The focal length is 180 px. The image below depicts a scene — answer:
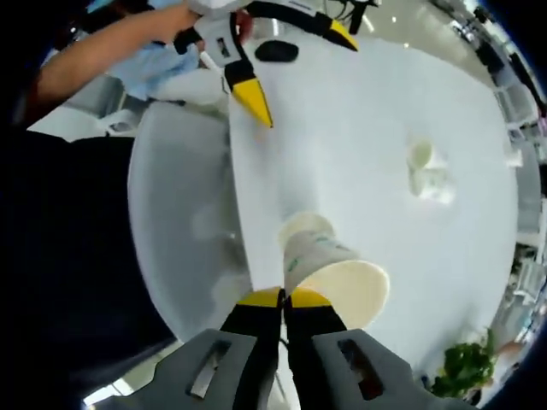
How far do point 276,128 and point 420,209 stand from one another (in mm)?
340

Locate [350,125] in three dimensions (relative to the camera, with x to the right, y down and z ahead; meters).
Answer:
(0.132, -0.158, 0.309)

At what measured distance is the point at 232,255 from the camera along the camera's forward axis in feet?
1.112

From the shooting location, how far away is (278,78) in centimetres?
31.3

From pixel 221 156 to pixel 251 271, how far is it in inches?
8.98

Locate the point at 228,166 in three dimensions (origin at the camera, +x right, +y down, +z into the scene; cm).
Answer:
(-10.5, -8.1, 33.8)

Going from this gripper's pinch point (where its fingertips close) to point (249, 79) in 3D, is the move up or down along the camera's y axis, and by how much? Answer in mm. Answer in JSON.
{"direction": "up", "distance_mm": 162}

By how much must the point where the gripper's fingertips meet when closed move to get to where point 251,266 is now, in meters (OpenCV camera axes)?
(-0.070, 0.056, 0.201)

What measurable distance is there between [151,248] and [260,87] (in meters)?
0.246

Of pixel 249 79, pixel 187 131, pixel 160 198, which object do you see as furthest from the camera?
pixel 187 131

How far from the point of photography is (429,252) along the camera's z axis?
1.006 feet

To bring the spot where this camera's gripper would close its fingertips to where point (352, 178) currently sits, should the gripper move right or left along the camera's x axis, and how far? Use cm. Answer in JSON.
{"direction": "right", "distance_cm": 11.7}

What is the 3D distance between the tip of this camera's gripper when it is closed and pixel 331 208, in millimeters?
211

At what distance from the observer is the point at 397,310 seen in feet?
1.035

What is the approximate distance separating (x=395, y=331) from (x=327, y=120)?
0.530 meters

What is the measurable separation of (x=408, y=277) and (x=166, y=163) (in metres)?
0.515

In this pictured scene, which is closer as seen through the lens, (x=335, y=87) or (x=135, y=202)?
(x=135, y=202)

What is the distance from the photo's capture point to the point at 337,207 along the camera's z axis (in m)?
0.316

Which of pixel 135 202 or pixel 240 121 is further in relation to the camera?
pixel 240 121

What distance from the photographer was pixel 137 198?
19.2 centimetres

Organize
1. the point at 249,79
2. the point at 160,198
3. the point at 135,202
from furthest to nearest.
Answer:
the point at 160,198 > the point at 135,202 > the point at 249,79

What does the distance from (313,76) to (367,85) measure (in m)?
0.124

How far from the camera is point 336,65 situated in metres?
0.304

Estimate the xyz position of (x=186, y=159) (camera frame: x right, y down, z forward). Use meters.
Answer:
(-0.160, -0.081, 0.266)

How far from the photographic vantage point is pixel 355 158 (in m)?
0.311

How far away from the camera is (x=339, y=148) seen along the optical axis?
31.2 centimetres
